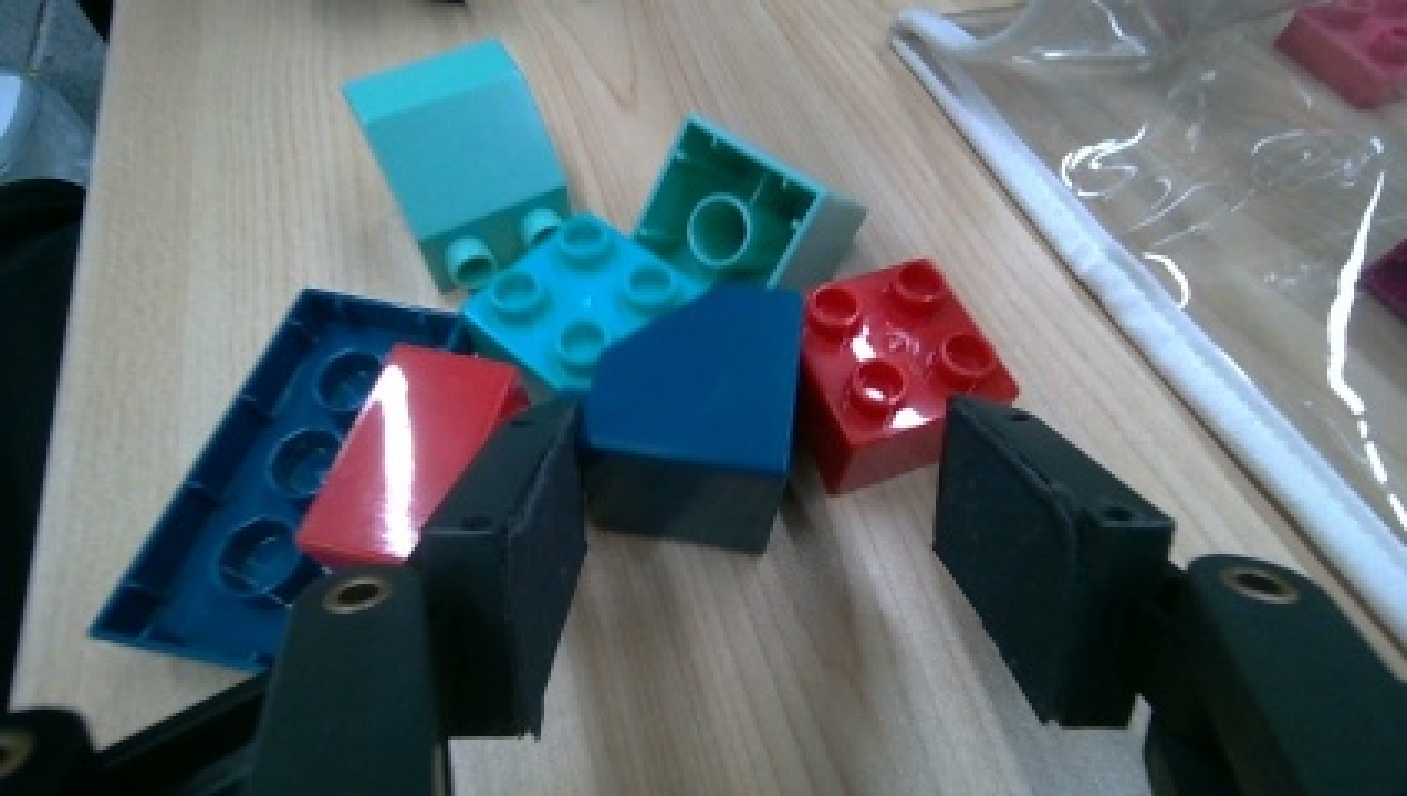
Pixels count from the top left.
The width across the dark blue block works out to 0.027 metres.
